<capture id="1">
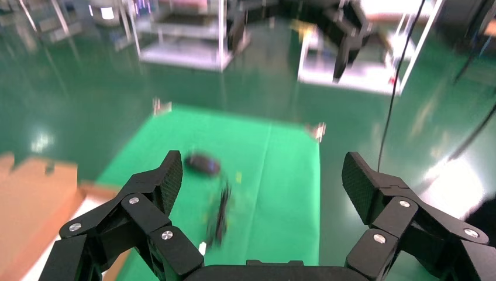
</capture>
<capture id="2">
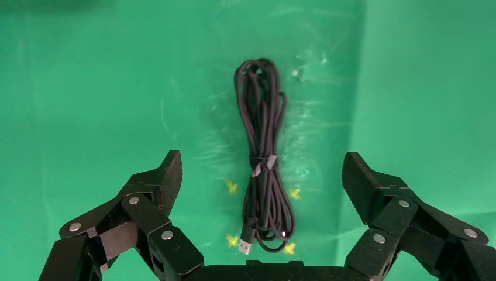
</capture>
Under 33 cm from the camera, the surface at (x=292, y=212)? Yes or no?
Yes
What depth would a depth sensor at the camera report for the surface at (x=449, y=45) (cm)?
20.7 cm
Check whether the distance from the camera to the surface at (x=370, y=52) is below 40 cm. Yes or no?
Yes
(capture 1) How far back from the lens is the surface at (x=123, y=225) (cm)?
9.7 cm
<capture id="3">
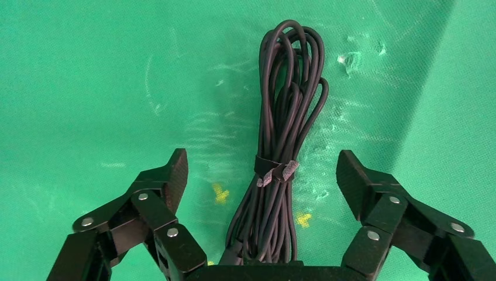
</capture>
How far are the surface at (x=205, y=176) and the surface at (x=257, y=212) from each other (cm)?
4.2 cm
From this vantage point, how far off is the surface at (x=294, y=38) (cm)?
13.5 cm
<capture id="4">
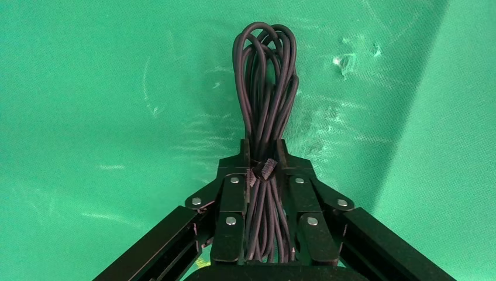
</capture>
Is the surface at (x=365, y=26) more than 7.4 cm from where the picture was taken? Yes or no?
Yes
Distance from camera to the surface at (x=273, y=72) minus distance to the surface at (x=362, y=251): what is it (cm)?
6.1 cm
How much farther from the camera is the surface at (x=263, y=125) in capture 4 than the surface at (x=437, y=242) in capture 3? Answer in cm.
5.4 cm
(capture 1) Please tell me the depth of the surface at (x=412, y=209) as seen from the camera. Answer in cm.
9.8 cm
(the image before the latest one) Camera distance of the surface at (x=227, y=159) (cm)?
16.1 cm
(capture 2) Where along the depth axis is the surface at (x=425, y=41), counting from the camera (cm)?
20.8 cm
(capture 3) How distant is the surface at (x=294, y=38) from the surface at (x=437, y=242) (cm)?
11.0 cm
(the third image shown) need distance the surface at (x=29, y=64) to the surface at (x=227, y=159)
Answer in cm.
13.1 cm
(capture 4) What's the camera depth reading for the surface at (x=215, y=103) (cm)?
15.6 cm
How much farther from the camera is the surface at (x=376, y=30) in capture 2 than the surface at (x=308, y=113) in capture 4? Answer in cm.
5.6 cm
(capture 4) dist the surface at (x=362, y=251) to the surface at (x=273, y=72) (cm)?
10.4 cm
